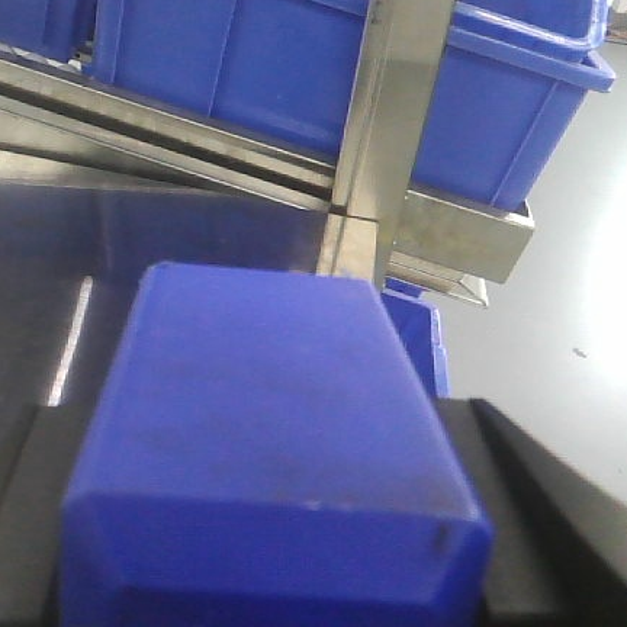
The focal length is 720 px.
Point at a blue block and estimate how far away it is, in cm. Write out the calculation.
Pixel: (269, 478)
Opposite edges: (84, 445), (449, 445)
Apparent size = 449 − 84 = 365 px
Actual size ≈ 3.9 cm
Depth = focal length × actual size ÷ apparent size = 720 × 3.9 ÷ 365 = 7.7 cm
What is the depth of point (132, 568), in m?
0.07
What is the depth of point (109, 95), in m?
0.69
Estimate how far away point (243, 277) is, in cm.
11.5
